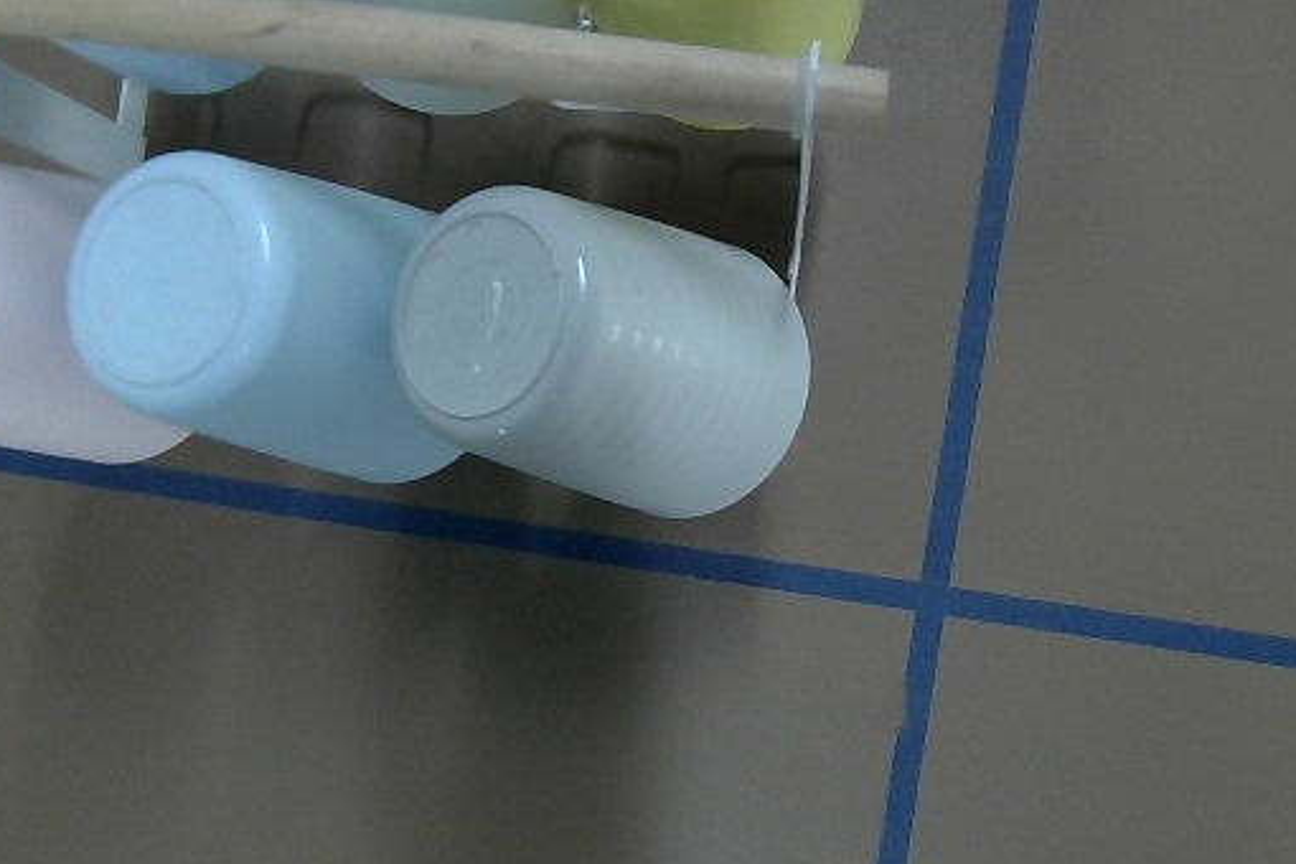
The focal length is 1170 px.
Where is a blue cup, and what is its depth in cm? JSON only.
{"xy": [235, 285], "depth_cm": 23.8}
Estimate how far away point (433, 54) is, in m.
0.226
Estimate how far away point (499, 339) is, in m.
0.239
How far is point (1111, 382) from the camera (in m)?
0.400
